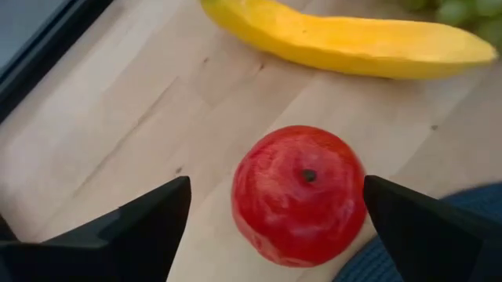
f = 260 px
Check whether the red apple measures more than 12 centimeters from side to side. True or false?
=> false
What's the distance to the red apple from the camera position (centimeters)? Digits only.
=> 12.0
How far away from the viewer does the banana sit (centimeters)? Digits only.
=> 16.8
